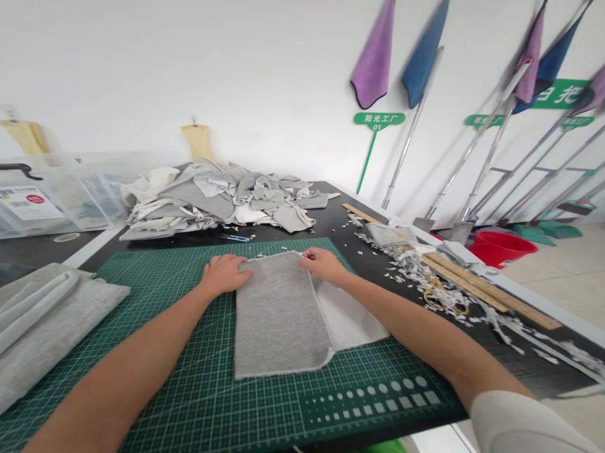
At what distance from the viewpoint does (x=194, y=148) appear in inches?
37.83

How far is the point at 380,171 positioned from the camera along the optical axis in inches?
54.88

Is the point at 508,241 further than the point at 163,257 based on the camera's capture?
Yes

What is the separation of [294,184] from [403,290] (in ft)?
2.299

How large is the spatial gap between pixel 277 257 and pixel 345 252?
0.672 feet

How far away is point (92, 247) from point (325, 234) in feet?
2.424

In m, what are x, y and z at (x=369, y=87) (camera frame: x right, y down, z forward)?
(0.328, -0.912, 0.990)

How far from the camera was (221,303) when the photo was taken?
1.198 ft

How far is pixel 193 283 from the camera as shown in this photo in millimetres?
416

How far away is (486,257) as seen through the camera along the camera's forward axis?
184.9cm

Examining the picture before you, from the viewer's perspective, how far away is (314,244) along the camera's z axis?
0.588 m

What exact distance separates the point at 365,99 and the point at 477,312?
124.8 centimetres

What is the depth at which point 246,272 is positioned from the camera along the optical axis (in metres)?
0.412

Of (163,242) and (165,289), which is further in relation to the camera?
(163,242)

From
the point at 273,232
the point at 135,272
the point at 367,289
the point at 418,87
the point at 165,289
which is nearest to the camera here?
the point at 367,289

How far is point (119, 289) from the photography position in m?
0.360

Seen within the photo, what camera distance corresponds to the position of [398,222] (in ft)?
2.385

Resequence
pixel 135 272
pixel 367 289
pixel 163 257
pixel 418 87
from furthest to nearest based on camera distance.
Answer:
pixel 418 87 → pixel 163 257 → pixel 135 272 → pixel 367 289

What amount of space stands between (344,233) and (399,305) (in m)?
0.369

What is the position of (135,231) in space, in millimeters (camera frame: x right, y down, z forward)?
(-534, 23, 563)

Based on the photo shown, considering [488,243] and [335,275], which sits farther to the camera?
[488,243]

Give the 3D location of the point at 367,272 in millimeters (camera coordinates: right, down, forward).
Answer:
(156, 148, 491)

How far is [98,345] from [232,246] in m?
0.348
